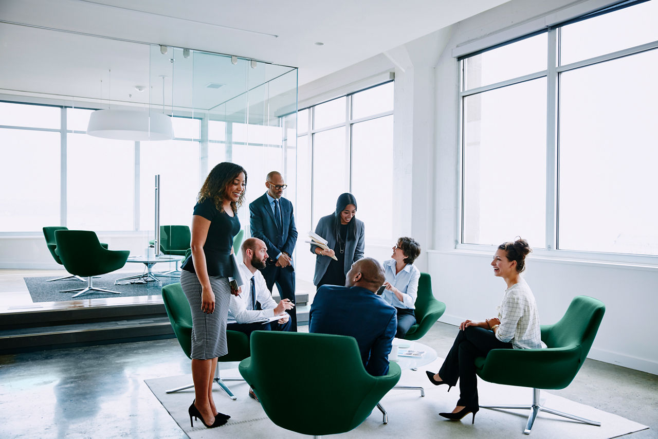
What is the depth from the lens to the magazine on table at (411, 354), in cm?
329.0
